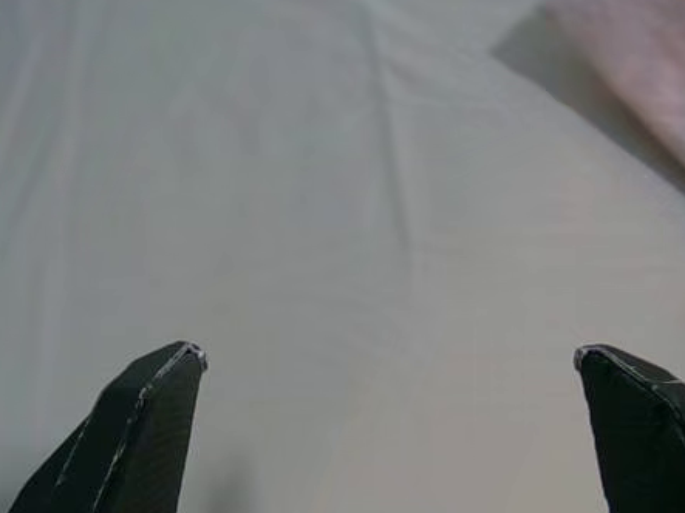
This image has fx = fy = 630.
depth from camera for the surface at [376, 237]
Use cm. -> about 42.2 centimetres
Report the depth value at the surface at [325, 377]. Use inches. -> about 14.5 inches
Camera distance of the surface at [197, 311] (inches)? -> about 16.1 inches
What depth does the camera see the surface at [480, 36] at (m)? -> about 0.532 metres
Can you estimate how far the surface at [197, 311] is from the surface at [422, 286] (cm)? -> about 14.8 centimetres
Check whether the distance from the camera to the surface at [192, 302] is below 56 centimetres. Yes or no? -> yes
